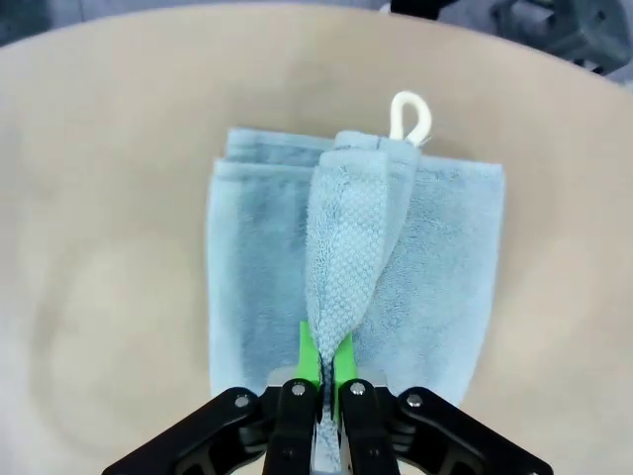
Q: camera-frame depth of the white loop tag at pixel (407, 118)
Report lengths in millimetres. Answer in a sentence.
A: The white loop tag at pixel (407, 118) sits 205 millimetres from the camera.
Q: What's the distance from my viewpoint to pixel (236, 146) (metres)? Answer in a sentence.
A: Looking through the camera, pixel (236, 146) is about 0.21 metres away.
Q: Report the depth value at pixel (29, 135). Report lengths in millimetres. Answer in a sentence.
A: From the lens, pixel (29, 135) is about 196 millimetres away.
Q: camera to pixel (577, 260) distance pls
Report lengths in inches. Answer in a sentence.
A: The range from the camera to pixel (577, 260) is 9 inches.
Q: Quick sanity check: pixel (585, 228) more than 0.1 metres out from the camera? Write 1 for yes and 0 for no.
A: 1
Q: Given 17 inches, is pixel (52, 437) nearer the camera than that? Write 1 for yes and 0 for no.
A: 1
